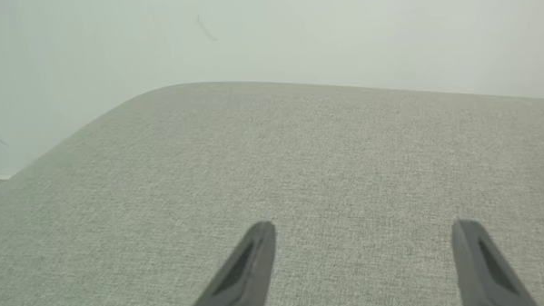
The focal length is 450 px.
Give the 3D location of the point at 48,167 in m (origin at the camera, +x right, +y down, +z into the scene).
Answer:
(-0.182, 0.014, 0.407)

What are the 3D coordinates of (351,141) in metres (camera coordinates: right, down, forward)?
(0.065, -0.010, 0.359)

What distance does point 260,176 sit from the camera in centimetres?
33.0

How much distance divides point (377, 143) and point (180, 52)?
479mm

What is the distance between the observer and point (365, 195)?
0.949ft

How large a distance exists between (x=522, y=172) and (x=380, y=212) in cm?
11.4

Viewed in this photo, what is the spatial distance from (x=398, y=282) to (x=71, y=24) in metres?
0.730

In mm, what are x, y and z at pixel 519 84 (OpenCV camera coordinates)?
(356, -104, 605)

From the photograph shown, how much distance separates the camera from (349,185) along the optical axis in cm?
30.2

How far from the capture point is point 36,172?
15.96 inches

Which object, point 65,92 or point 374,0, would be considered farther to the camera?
point 65,92

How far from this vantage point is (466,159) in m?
0.314

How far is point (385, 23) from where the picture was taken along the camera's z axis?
2.075 ft

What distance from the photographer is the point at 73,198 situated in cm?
34.9

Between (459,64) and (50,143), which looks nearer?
(459,64)

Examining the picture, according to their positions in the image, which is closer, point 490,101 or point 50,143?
point 490,101

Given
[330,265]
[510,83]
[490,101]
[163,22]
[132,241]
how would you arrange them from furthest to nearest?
[163,22] → [510,83] → [490,101] → [132,241] → [330,265]

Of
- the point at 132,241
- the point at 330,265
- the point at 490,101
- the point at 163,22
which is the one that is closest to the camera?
the point at 330,265

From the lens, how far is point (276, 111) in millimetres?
446

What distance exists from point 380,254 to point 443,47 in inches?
18.56

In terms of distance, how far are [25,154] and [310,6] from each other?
25.08 inches

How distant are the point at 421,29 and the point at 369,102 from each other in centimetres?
24.8

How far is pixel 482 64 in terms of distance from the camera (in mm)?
611
